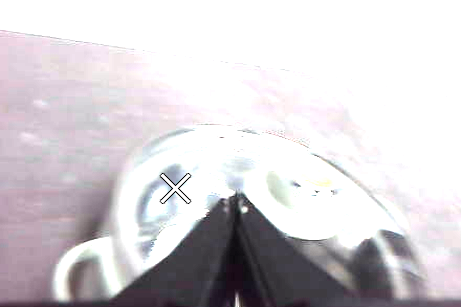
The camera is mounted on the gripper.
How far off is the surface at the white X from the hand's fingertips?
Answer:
26.6 cm.
